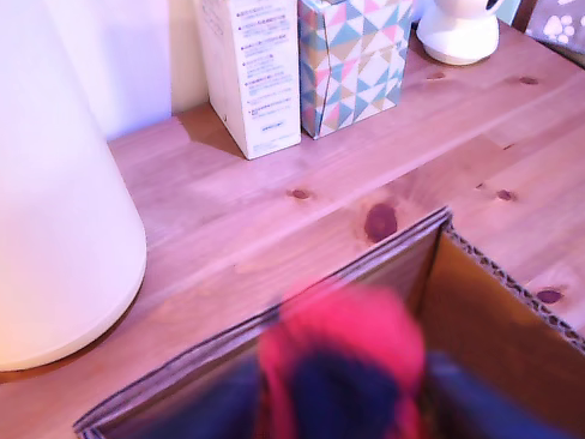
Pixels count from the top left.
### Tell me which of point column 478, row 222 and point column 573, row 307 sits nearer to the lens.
Point column 573, row 307 is closer.

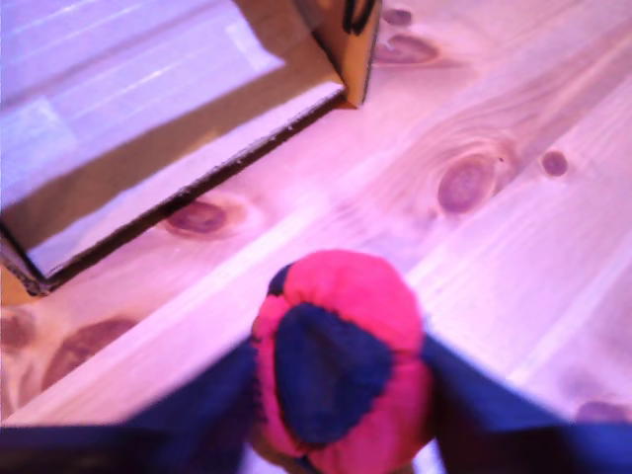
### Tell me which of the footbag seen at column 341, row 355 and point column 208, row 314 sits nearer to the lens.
The footbag seen at column 341, row 355 is closer.

